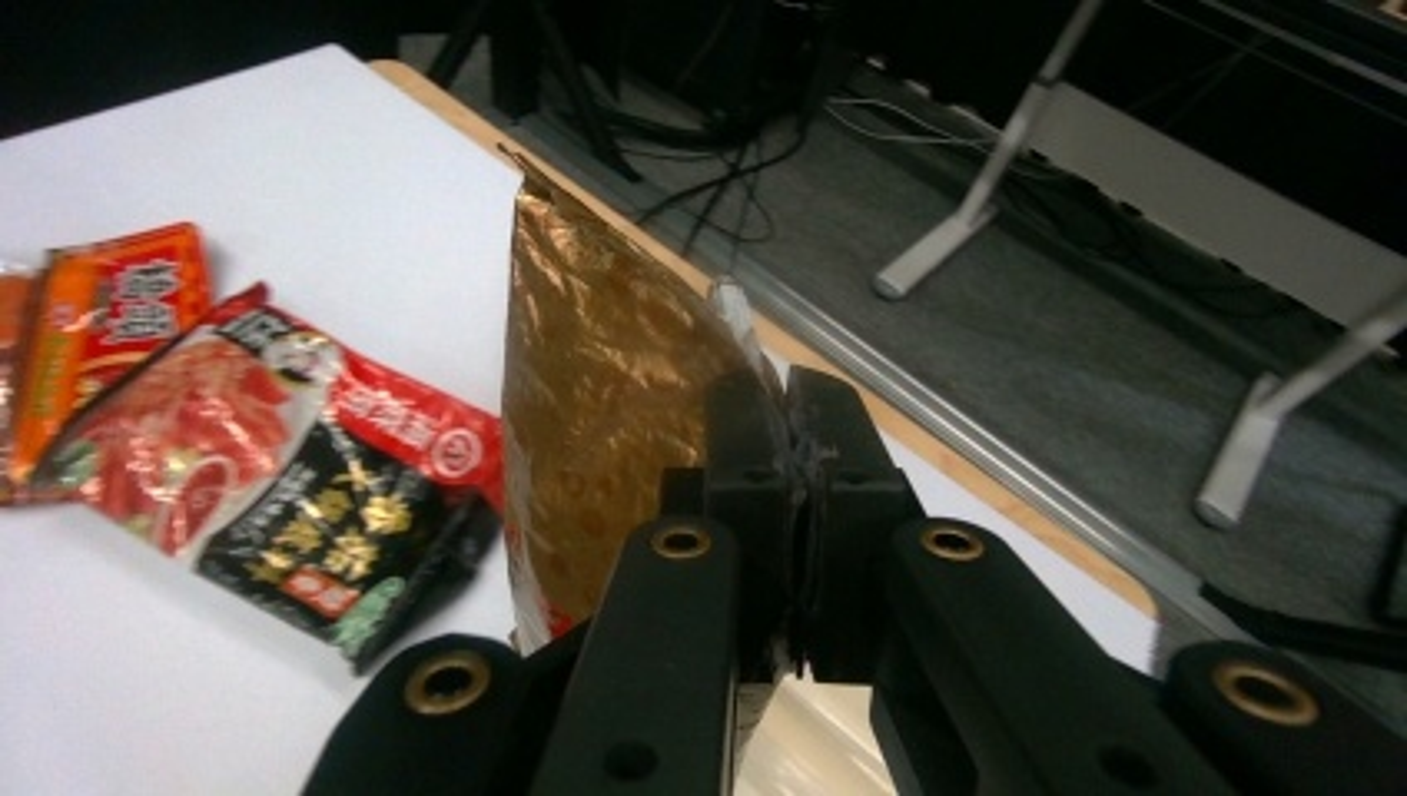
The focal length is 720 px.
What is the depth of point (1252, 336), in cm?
173.0
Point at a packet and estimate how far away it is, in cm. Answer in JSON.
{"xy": [300, 472], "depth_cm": 37.0}
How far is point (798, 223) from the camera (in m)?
1.679
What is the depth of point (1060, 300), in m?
1.680
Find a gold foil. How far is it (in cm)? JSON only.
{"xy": [622, 406], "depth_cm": 11.3}
